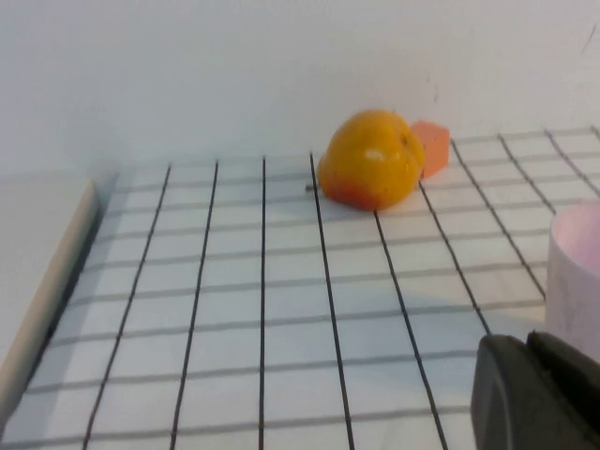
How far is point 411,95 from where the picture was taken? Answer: 56.2 cm.
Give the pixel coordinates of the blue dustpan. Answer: I can't answer that: there isn't a blue dustpan in the photo.
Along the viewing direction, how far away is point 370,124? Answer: 45.7 cm.
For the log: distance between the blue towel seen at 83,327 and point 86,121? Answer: I can't tell, because I don't see any blue towel.
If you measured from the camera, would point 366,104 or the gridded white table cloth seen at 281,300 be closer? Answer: The gridded white table cloth seen at 281,300.
